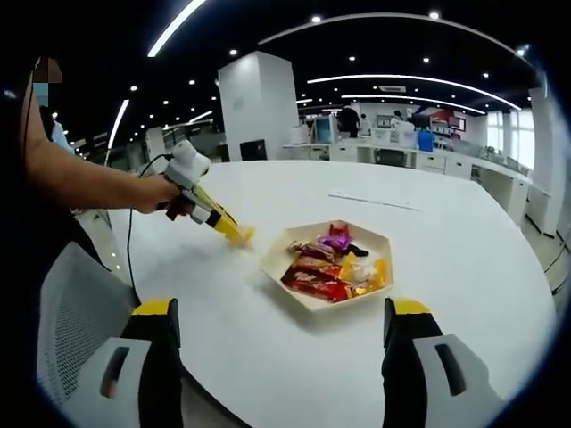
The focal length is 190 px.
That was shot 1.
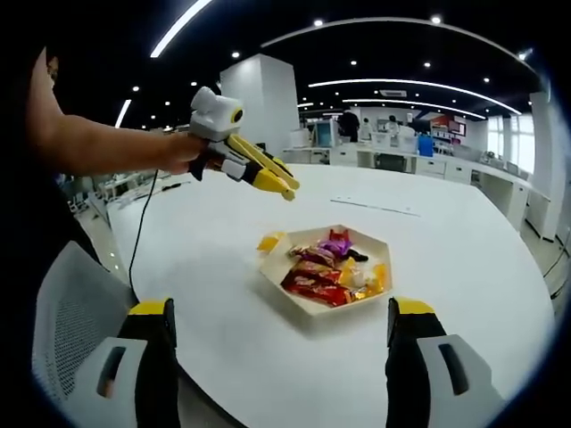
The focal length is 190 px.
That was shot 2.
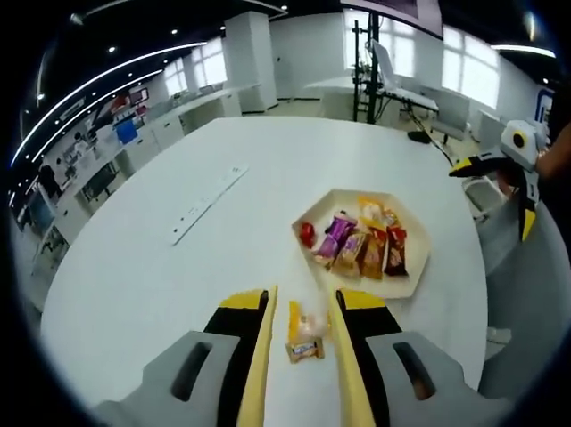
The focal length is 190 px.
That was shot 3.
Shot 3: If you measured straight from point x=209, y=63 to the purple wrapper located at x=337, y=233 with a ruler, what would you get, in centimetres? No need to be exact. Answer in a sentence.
From point x=209, y=63 to the purple wrapper located at x=337, y=233 it is 588 cm.
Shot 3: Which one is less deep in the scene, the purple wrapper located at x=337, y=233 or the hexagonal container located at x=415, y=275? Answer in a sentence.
Of the two, the purple wrapper located at x=337, y=233 and the hexagonal container located at x=415, y=275, the one nearest the camera is the hexagonal container.
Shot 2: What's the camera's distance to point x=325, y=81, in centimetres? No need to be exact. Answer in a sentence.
The camera sees point x=325, y=81 at a depth of 396 cm.
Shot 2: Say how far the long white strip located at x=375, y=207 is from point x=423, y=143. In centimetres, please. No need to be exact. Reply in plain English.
Straight-line distance, the long white strip located at x=375, y=207 to point x=423, y=143: 211 cm.
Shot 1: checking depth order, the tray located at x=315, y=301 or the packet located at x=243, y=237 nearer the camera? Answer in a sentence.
Looking at the tray located at x=315, y=301 and the packet located at x=243, y=237, what sits nearer the lens is the tray.
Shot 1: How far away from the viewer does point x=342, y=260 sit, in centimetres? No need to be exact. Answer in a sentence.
Point x=342, y=260 has a depth from the camera of 28 cm.
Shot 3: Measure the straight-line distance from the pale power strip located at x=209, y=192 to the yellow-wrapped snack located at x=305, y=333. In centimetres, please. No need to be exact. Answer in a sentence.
A straight line from the pale power strip located at x=209, y=192 to the yellow-wrapped snack located at x=305, y=333 would be 38 cm long.
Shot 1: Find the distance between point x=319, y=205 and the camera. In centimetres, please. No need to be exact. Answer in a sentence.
Point x=319, y=205 is at a depth of 54 cm.
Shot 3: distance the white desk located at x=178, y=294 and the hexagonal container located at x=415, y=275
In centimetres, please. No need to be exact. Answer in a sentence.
The actual distance between the white desk located at x=178, y=294 and the hexagonal container located at x=415, y=275 is close to 35 cm.
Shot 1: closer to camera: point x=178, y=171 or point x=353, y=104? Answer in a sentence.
Of point x=178, y=171 and point x=353, y=104, nearest the camera position is point x=178, y=171.
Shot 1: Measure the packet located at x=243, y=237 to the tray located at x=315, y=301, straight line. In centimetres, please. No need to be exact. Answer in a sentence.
In the real scene, the packet located at x=243, y=237 and the tray located at x=315, y=301 are separated by 20 cm, point to point.
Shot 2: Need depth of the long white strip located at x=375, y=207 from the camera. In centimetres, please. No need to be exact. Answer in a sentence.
The picture puts the long white strip located at x=375, y=207 at a depth of 52 cm.
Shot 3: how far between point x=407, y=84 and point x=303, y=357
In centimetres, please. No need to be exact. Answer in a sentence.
Point x=407, y=84 and point x=303, y=357 sit about 462 cm from each other.
